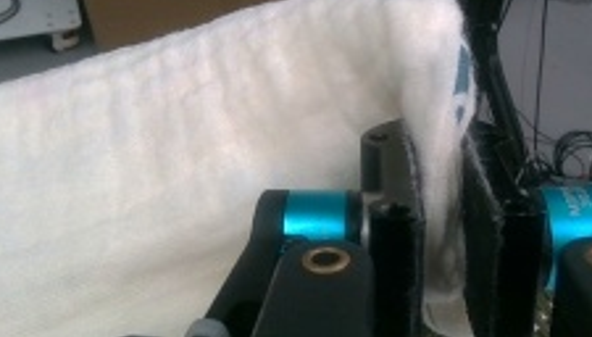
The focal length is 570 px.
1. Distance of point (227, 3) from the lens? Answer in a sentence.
The camera is separated from point (227, 3) by 1.76m.
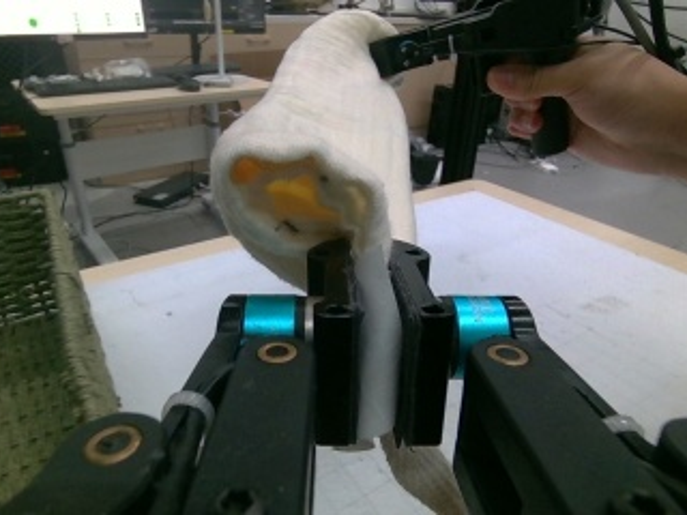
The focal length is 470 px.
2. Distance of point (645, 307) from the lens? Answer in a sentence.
The camera is separated from point (645, 307) by 0.47m.
